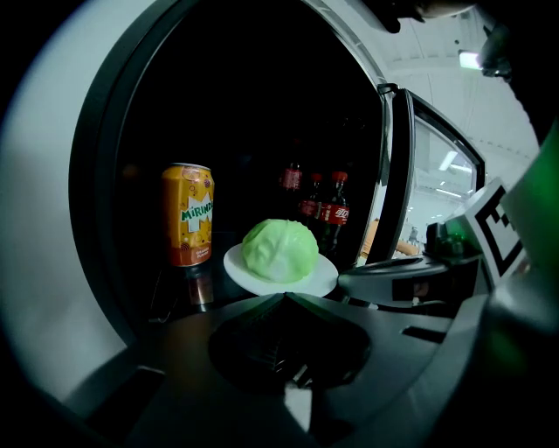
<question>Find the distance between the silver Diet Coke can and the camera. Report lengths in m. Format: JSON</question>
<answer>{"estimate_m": null}</answer>
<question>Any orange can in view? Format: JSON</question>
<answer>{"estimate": true}</answer>
